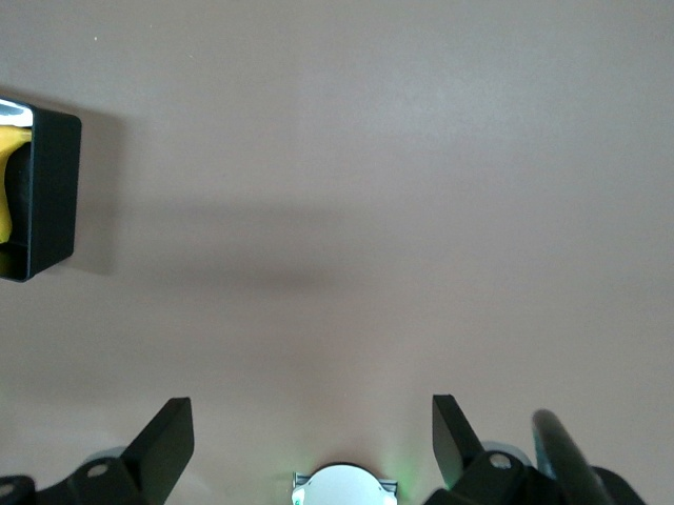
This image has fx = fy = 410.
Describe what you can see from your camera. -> I see a mostly bare, plain greyish surface with soft shadows and reflections on it. A dark container holding a yellow, banana-like item is partly in view on the left. Black gripper parts and a rounded white piece show along the bottom.
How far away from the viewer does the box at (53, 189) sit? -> I'd say 22.4 in.
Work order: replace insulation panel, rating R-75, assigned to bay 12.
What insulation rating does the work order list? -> The work order lists an insulation rating of R-75.
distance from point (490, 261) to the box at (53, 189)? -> About 25.2 in apart.
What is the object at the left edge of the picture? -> It is a dark, open-sided box or bin with something yellow inside, partly cut off by the frame.
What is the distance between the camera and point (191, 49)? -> About 22.4 in from the camera.
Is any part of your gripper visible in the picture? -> Yes, along the bottom edge.
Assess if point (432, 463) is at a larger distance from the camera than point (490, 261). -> yes
